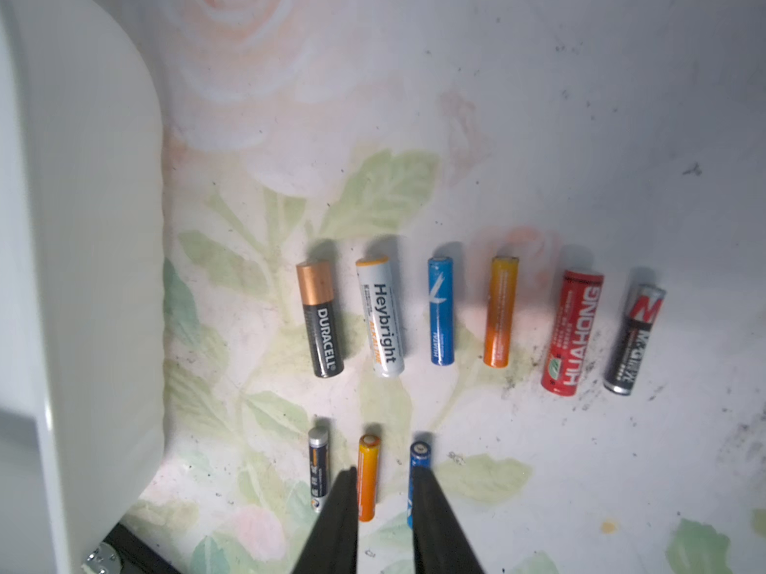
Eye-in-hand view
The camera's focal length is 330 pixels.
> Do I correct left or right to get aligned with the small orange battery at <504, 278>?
right
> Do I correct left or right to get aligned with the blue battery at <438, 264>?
right
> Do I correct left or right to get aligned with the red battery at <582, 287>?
right
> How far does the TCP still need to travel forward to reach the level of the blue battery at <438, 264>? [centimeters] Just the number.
5.9
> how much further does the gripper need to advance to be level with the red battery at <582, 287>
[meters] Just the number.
0.050
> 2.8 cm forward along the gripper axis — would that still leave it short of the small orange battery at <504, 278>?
yep
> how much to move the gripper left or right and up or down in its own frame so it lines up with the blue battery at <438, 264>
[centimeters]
right by 2.5, then up by 3.8
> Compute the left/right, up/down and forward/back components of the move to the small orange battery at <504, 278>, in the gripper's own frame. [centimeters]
right by 5.0, then up by 3.4, then forward by 5.6
